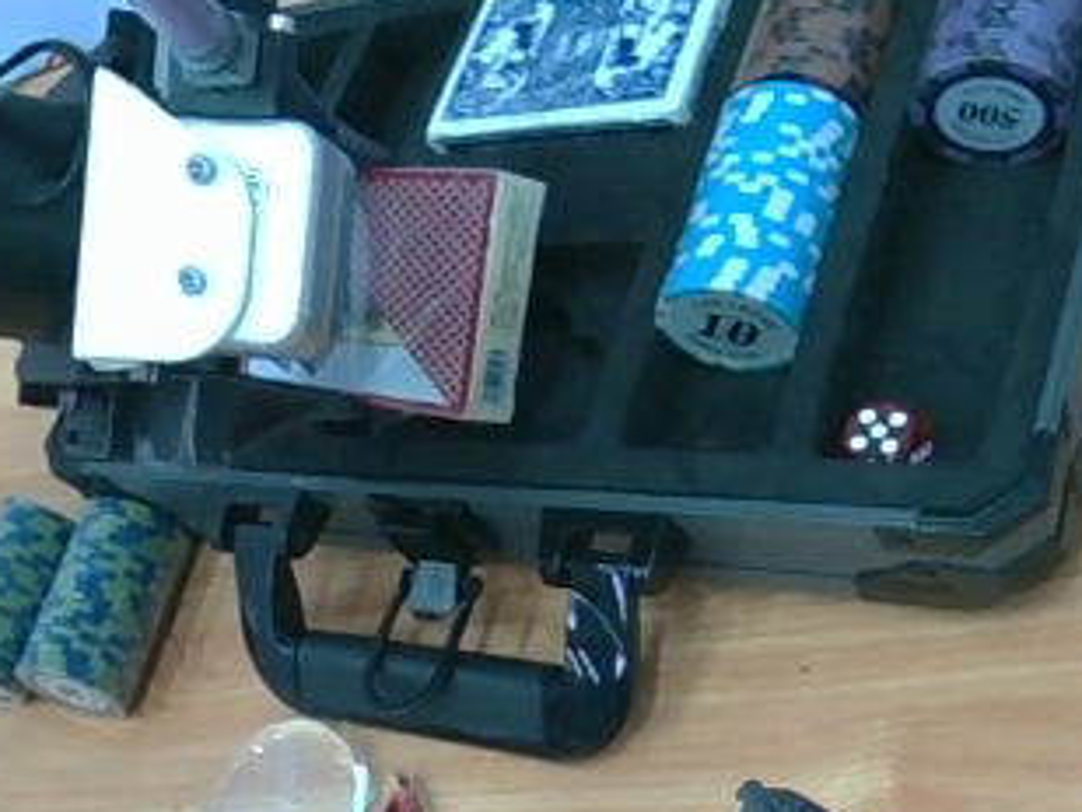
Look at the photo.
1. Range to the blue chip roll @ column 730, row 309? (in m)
That's 0.387 meters.
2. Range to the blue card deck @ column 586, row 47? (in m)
That's 0.464 meters.
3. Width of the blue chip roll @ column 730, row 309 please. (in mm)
Around 35 millimeters across.
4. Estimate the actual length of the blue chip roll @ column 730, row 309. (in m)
Approximately 0.076 meters.
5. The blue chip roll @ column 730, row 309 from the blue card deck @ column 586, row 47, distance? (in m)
They're about 0.127 meters apart.
